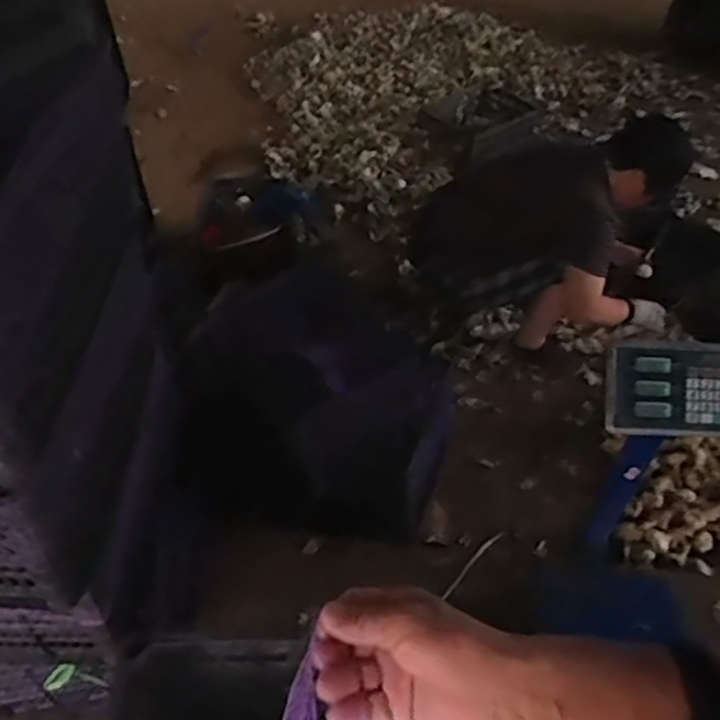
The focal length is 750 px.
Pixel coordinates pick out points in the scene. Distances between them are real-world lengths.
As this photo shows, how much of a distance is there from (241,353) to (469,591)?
73.0 cm

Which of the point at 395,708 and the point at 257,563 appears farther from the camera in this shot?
the point at 257,563

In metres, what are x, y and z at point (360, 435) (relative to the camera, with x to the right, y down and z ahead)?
(0.000, 0.174, 1.721)

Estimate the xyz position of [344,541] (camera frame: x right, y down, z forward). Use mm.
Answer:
(-35, 406, 1682)

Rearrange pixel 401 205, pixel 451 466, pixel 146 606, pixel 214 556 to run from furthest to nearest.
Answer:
pixel 401 205, pixel 451 466, pixel 214 556, pixel 146 606

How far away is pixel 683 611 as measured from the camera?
1621 mm

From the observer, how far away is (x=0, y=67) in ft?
2.524

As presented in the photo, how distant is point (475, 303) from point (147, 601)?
1229 mm

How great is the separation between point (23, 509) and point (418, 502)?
1.237m

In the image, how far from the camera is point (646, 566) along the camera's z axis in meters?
1.747

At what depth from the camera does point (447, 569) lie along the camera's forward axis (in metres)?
1.724

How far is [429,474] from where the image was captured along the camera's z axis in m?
1.878

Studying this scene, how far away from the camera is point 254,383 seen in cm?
157.8

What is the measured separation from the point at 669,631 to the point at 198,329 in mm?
1173

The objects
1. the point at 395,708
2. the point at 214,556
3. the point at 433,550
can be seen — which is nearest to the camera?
the point at 395,708

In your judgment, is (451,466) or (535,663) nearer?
(535,663)

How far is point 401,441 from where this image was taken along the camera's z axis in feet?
5.887

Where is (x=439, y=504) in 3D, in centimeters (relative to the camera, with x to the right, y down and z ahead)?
(19.5, 35.5, 185.2)

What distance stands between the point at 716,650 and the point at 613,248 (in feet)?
3.818

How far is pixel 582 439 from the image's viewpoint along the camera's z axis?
203.7 centimetres

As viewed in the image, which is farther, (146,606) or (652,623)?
(652,623)

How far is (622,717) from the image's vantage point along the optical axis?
0.446 metres

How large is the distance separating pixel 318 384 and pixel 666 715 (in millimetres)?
1233
